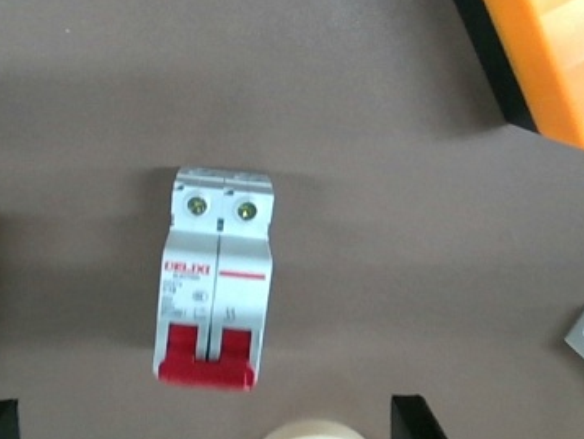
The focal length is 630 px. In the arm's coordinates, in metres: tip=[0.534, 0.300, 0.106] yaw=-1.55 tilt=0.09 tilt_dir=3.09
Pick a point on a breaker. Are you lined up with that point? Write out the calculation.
Breaker: at (216, 274)
Where the gripper would land: (213, 334)
Offset right in the picture ≈ 0.001 m
Offset up in the picture ≈ 0.021 m
Picture right, in the arm's axes = (cos(yaw), sin(yaw)) = (cos(-1.55), sin(-1.55)) = (0.021, -1.000)
Picture up, in the arm's axes = (-sin(yaw), cos(yaw)) = (1.000, 0.021)
Move = offset right × picture right + offset up × picture up = 0.001 × (0.021, -1.000) + 0.021 × (1.000, 0.021) = (0.021, -0.001) m
Goal = tip + move = (0.534, 0.300) + (0.021, -0.001) = (0.555, 0.299) m
Length of the move = √(0.021² + (-0.001)²) = 0.021 m
Lined up (within 0.02 m)? 0.021 ≥ 0.02, so no
